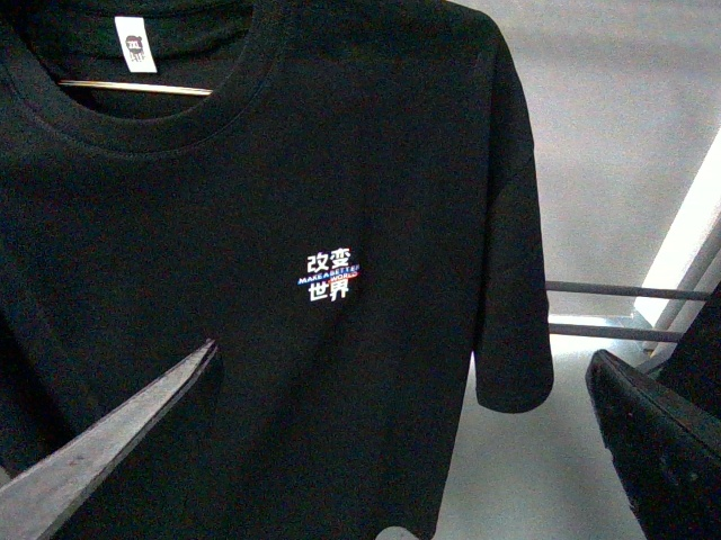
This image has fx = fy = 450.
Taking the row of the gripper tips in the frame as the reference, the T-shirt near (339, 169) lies above it.
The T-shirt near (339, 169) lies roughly 21.7 cm from the fingertips.
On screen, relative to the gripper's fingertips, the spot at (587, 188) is higher.
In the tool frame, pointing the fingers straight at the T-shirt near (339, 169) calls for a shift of 2.4 cm left and 2.1 cm down.
